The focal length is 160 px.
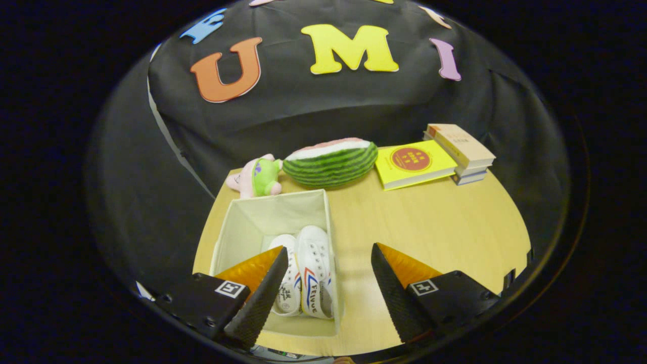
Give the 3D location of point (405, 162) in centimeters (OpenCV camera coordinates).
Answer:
(25.8, -8.4, 49.5)

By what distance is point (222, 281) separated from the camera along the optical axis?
6.7cm

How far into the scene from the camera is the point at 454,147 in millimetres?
419

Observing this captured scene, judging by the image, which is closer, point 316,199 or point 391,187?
point 316,199

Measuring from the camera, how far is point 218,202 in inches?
20.69

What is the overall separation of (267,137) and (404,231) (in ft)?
2.062

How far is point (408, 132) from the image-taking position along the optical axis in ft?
2.212

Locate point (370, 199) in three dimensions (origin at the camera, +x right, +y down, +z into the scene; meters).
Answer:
(0.122, 0.053, 0.462)

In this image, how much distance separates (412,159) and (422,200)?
0.167 metres

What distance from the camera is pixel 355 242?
0.359 meters

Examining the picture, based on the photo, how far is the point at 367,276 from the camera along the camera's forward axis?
11.19 inches

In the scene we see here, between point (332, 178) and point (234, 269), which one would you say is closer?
point (234, 269)

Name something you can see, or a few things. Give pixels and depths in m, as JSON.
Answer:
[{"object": "yellow book", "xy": [414, 163], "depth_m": 0.481}, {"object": "watermelon-slice cushion", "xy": [331, 162], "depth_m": 0.414}, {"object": "open cream fabric storage box", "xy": [242, 222], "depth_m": 0.310}]

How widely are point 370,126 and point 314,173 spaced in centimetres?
39.2

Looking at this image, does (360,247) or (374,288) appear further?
(360,247)

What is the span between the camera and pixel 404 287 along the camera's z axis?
0.073 meters

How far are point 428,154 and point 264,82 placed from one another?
0.676 metres

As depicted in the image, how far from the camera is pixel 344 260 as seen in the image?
0.325 m
